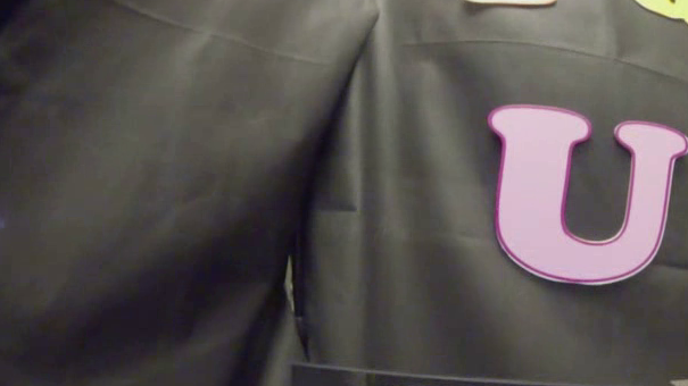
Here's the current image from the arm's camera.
> Checking: how far is the surface at 218,105 from my camera right now?
Approximately 14.6 inches
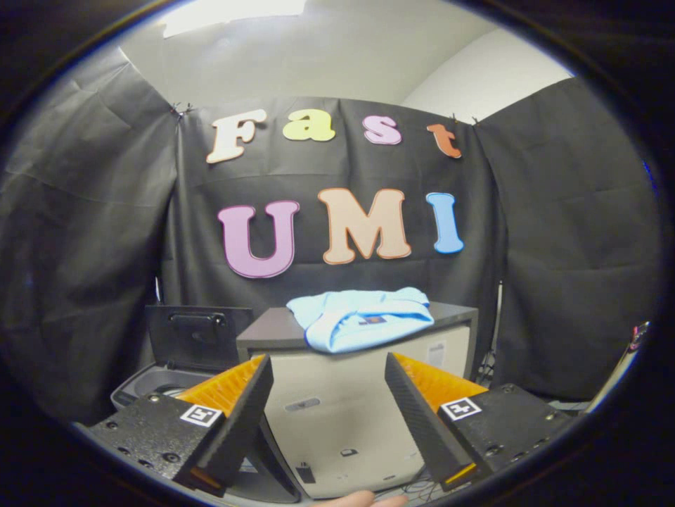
> Checking: how far is the light blue garment near 361,318 from my camera right now?
Approximately 12.1 inches
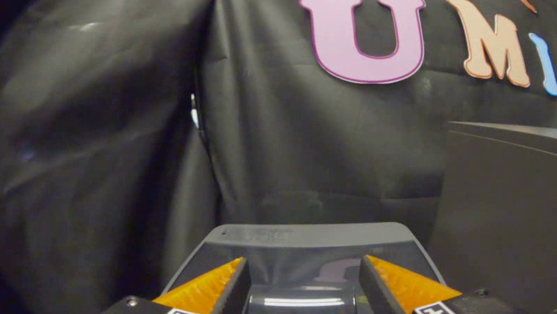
> Checking: how far is the surface at 237,61 from my camera right now?
Approximately 11.5 inches
